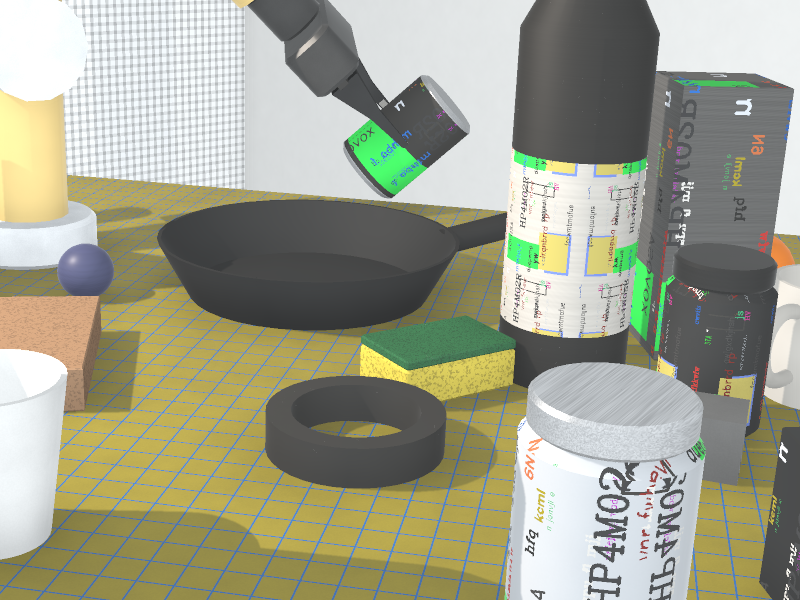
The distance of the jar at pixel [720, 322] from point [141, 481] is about 343 millimetres.
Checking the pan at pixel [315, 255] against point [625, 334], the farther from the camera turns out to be the pan at pixel [315, 255].
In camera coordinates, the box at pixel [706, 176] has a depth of 850 millimetres.
